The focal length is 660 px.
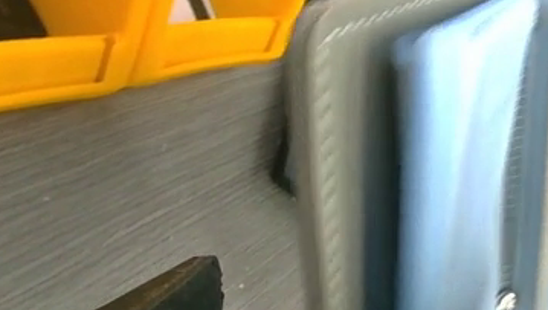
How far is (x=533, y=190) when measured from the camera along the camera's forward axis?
0.145 meters

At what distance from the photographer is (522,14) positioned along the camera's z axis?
12.4 centimetres

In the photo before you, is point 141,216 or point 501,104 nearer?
point 501,104

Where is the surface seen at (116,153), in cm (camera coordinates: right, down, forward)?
(-7.4, 0.0, 34.2)

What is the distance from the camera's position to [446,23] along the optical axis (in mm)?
104

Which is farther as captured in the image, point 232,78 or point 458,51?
point 232,78

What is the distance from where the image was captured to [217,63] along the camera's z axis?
0.362 m

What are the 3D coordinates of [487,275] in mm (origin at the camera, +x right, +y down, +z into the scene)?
(46, 26, 137)

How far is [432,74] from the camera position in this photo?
96mm

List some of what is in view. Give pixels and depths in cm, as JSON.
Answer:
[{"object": "pale blue-grey inner pockets", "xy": [454, 220], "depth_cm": 11.1}]

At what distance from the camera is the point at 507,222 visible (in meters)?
0.146

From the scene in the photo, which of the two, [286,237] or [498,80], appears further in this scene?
[286,237]

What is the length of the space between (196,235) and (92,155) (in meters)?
0.067

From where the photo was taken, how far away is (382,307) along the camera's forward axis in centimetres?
10.9

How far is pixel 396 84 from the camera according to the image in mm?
101

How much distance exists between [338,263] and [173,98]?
0.291 metres

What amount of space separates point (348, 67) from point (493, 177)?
2.09 inches

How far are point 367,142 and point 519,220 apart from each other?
0.069m
